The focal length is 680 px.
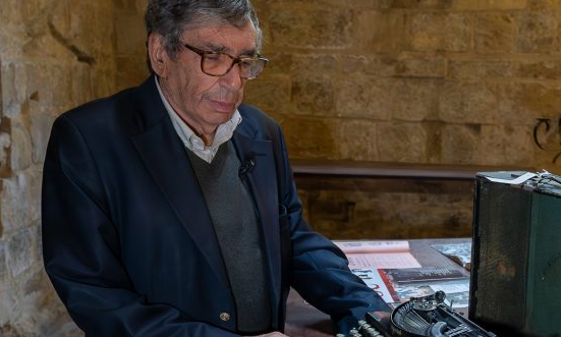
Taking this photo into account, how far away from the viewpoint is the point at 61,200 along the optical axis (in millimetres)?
1403

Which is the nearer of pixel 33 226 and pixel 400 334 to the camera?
pixel 400 334

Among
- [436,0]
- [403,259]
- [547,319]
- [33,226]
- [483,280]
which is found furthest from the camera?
[436,0]

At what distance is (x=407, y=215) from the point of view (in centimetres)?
469

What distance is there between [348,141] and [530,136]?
118cm

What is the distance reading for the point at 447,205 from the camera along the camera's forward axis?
4638mm

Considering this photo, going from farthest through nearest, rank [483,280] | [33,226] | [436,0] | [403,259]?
1. [436,0]
2. [33,226]
3. [403,259]
4. [483,280]

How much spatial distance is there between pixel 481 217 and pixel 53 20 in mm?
2988

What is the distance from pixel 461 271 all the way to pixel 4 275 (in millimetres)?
2223

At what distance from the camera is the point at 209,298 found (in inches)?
57.6

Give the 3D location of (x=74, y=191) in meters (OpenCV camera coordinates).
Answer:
(-0.43, 0.05, 1.40)

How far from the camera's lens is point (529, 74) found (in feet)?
14.6

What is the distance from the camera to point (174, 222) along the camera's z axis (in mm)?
1445

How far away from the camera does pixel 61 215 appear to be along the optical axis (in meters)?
1.40

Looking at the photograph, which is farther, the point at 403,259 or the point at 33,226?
the point at 33,226

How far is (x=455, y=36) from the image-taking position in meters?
4.49

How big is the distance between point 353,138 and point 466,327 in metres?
3.43

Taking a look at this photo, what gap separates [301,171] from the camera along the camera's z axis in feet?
13.4

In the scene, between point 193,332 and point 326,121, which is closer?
point 193,332

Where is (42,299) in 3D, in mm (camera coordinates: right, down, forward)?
(-1300, 717, 3633)

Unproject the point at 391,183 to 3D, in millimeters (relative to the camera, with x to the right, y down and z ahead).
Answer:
(683, 97, 4210)

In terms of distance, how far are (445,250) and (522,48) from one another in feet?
8.59

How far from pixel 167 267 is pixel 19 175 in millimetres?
2195
